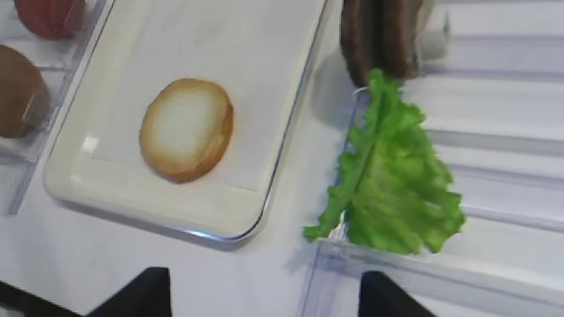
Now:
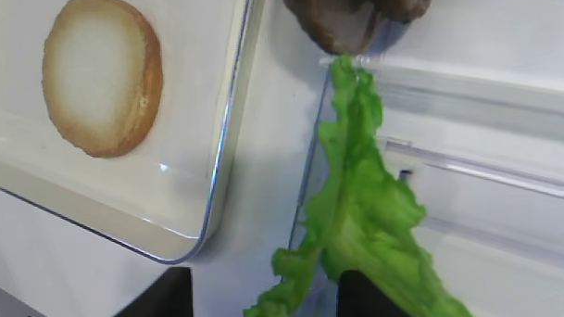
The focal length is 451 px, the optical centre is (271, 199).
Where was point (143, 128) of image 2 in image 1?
[214, 159]
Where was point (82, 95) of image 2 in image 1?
[173, 136]
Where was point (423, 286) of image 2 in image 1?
[424, 173]
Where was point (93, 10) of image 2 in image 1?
[191, 86]
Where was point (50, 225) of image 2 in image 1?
[115, 241]
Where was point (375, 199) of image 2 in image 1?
[397, 125]
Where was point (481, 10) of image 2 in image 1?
[440, 85]
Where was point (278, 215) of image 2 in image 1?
[311, 212]
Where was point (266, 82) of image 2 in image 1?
[307, 128]
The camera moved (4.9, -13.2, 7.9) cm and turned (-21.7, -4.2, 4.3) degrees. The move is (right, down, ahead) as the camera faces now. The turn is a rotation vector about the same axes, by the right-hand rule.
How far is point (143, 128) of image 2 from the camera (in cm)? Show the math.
Same point in image 1: (214, 159)
Lens distortion: small
Without the rotation = (214, 159) rotated by (21.7, 4.2, -4.3) degrees = (233, -24)
Parallax in y = -24 - 128 = -152 px
Pixels from centre = -24 - 199 = -223 px
Depth = (focal length · move down - pixels from centre · move ahead) / parallax = (451 · (-13.2) - (-223) · 7.9) / (-152) = (-5953.2 - (-1761.7)) / (-152) = -4191.5 / (-152) = 27.6 cm
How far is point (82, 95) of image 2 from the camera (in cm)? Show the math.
Same point in image 1: (173, 136)
Lens distortion: small
Without the rotation = (173, 136) rotated by (21.7, 4.2, -4.3) degrees = (185, -47)
Parallax in y = -47 - 95 = -142 px
Pixels from centre = -47 - 199 = -246 px
Depth = (focal length · move down - pixels from centre · move ahead) / parallax = (451 · (-13.2) - (-246) · 7.9) / (-142) = (-5953.2 - (-1943.4)) / (-142) = -4009.8 / (-142) = 28.2 cm
